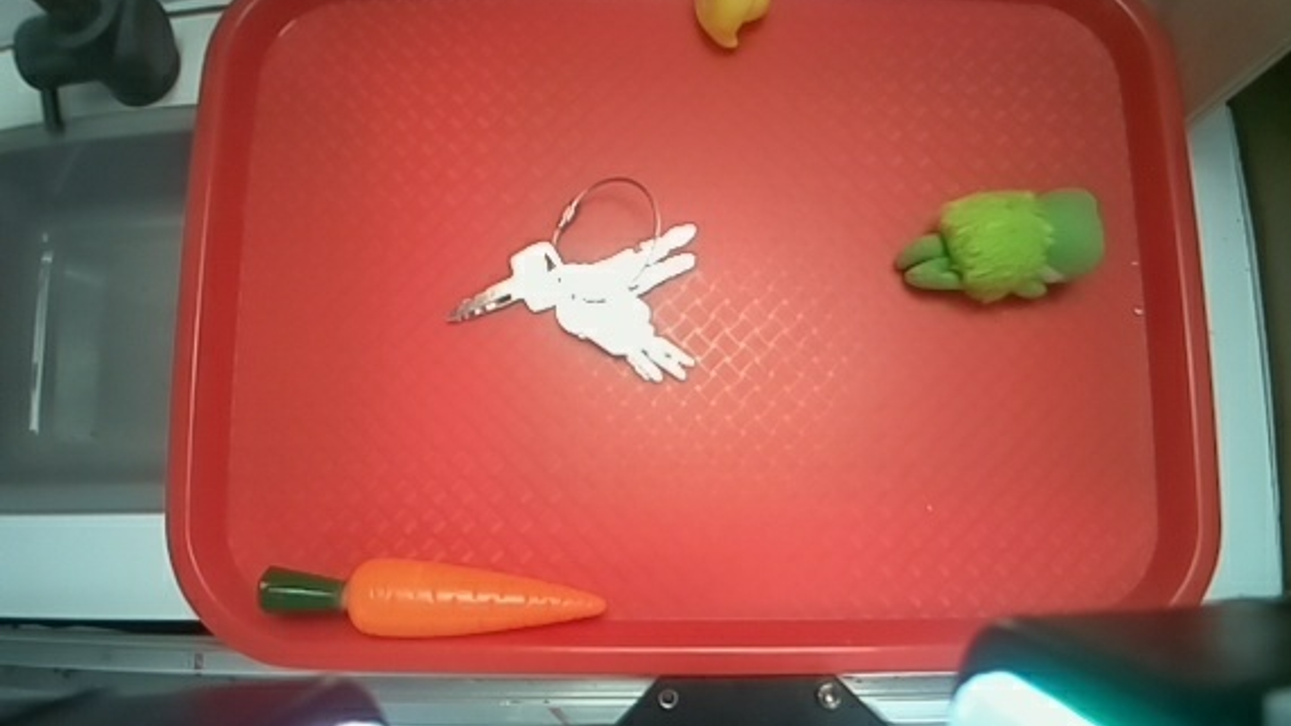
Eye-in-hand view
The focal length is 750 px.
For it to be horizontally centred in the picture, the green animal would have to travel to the left.
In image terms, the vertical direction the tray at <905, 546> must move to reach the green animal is up.
